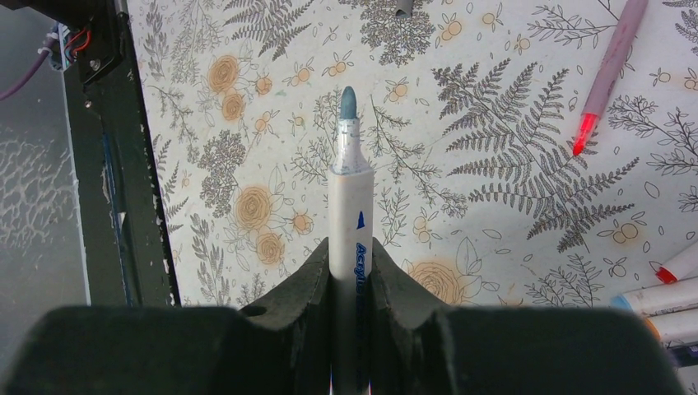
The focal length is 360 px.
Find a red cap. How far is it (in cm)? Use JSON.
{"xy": [665, 276], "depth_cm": 19.5}
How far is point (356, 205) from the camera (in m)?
0.092
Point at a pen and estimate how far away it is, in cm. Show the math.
Pixel: (350, 174)
Edge pixels: (329, 240), (371, 240)
Apparent size = 371 - 329 = 42 px
Real size: about 1.1 cm
Distance from the camera = focal length * real size / apparent size = 360 * 1.1 / 42 = 9.4 cm
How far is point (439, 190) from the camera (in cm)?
25.6
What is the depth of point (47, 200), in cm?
45.4
